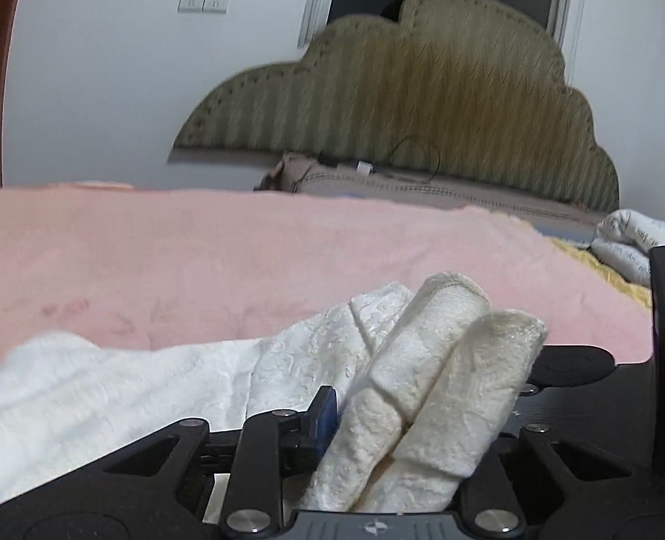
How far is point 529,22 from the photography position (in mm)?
1474

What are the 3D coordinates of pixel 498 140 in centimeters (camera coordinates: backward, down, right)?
(-164.6, -56.4, 69.0)

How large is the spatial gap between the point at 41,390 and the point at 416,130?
157.0 cm

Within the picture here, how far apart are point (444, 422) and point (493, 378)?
0.01 m

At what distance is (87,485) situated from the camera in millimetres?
63

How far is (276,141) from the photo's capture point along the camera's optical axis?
4.790 feet

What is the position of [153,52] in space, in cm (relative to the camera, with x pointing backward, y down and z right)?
(-126.9, -77.4, -65.1)

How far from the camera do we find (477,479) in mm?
69

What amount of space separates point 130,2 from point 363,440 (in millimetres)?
1657

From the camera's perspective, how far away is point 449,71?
1486 mm

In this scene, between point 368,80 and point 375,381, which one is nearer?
point 375,381

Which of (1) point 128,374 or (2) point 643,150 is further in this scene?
(2) point 643,150

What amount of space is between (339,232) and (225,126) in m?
0.96

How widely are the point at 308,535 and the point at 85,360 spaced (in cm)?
24.9

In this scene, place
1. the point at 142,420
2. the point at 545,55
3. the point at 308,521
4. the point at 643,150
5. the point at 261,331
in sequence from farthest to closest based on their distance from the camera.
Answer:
the point at 643,150 → the point at 545,55 → the point at 261,331 → the point at 142,420 → the point at 308,521

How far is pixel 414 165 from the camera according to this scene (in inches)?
63.41

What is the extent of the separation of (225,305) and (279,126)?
1.18 m

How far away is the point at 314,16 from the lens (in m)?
1.36

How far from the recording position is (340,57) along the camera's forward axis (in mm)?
1390

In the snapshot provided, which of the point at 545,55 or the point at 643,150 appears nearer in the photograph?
the point at 545,55

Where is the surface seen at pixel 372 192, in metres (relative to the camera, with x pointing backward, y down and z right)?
(-1.176, -0.219, 0.111)

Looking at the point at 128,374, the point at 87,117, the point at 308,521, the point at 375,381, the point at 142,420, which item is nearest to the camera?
the point at 308,521

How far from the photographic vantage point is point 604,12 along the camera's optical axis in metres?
1.51
